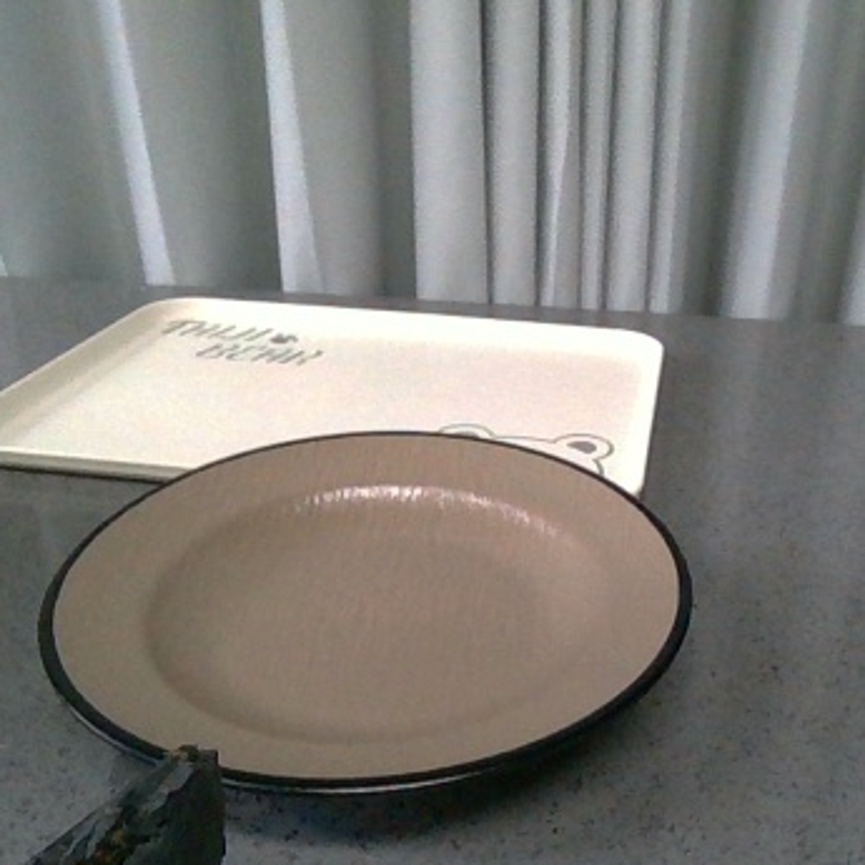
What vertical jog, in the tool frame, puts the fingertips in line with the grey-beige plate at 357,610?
down: 5.5in

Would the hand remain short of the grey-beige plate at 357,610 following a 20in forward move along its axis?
no

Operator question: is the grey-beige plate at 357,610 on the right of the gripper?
no

